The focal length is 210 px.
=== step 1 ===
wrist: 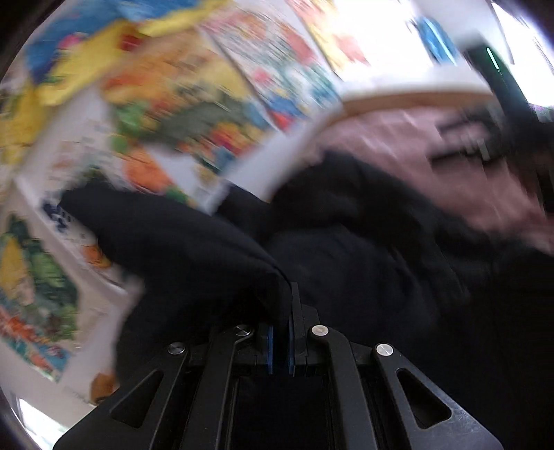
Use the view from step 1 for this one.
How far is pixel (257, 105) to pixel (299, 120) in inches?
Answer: approx. 4.9 inches
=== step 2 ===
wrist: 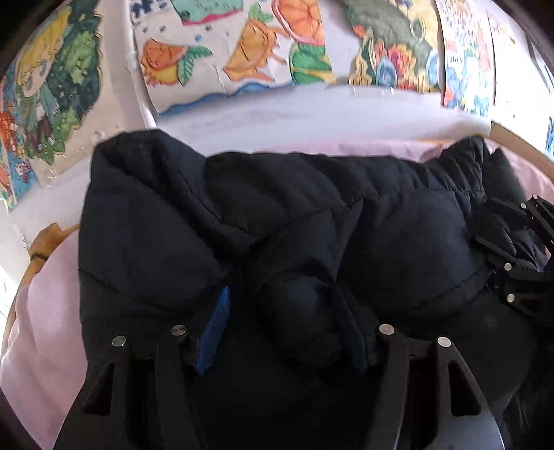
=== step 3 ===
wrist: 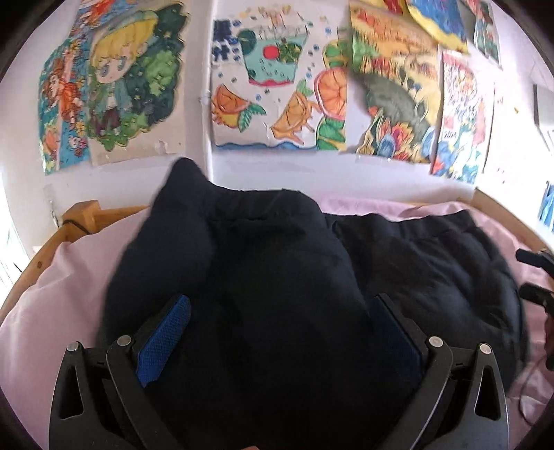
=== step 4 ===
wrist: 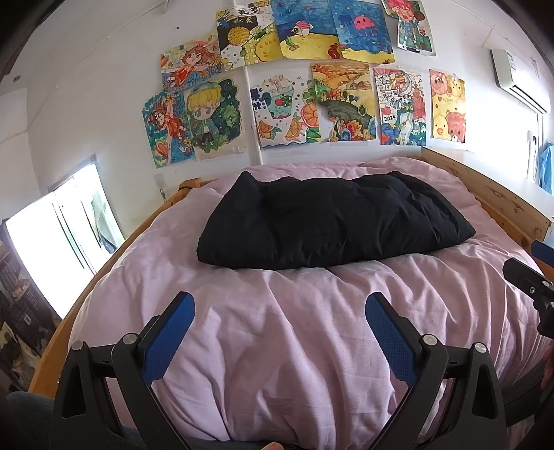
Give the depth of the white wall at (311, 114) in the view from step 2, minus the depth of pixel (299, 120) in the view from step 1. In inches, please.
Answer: -9.4 inches
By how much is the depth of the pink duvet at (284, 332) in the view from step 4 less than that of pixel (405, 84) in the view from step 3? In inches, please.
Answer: 4.7 inches
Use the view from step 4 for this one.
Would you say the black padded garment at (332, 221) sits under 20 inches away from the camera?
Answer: yes
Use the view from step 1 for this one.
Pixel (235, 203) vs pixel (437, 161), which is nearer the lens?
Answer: pixel (437, 161)
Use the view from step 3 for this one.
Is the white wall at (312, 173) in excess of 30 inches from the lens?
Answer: no
